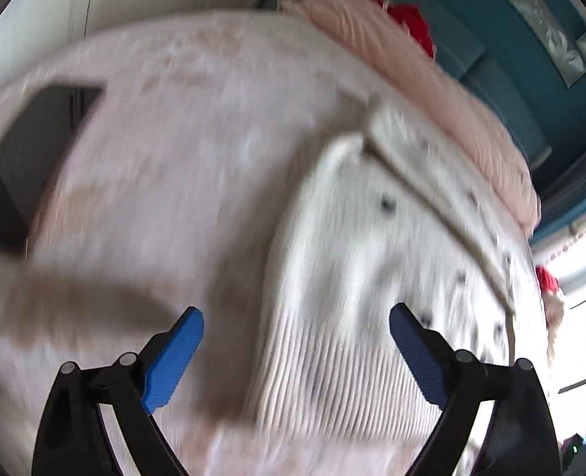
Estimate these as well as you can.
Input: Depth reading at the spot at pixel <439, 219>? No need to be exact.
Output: Approx. 13 in
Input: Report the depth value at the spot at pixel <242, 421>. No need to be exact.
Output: Approx. 4 in
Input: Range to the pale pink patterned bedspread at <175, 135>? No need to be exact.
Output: Approx. 7 in
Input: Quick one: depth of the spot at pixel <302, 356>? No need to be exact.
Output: Approx. 6 in
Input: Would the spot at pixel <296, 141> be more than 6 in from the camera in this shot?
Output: Yes
